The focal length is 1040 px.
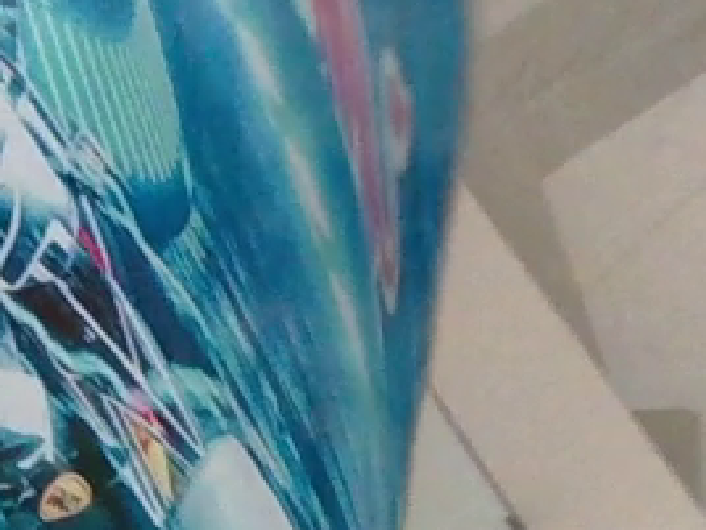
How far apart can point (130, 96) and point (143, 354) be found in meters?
0.053

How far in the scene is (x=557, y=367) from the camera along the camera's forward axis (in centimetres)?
18.8

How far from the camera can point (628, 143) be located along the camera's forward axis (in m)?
0.189

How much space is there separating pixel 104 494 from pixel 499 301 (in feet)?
0.273

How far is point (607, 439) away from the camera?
7.21 inches

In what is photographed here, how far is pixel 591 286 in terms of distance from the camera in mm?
188

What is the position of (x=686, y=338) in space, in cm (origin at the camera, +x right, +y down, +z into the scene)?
(5.9, 1.3, 18.2)

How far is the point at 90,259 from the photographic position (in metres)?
0.208

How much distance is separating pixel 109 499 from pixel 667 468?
103 millimetres

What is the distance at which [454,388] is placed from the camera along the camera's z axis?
192 millimetres

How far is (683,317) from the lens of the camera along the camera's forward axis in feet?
0.598

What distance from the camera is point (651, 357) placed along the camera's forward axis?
7.21 inches

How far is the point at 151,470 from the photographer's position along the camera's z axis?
0.198 metres

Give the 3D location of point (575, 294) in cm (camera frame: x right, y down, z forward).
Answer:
(4.1, 0.5, 18.9)

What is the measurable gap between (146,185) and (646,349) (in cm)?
10.2

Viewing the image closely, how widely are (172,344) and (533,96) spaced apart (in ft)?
0.276

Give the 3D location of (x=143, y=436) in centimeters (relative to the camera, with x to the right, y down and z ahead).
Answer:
(-4.0, 3.2, 20.0)
